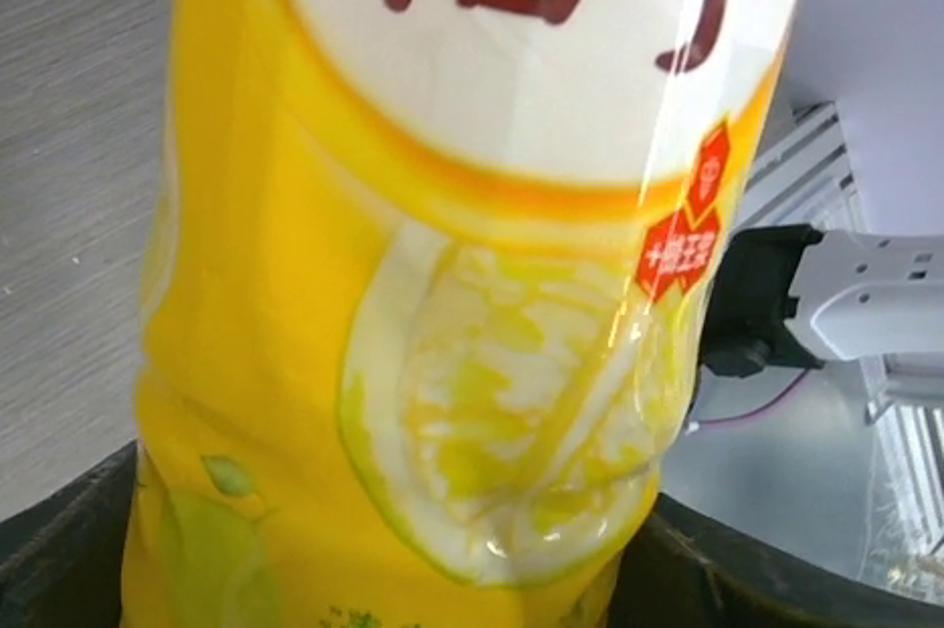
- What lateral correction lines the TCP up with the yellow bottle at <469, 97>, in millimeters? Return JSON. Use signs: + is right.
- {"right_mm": 11}
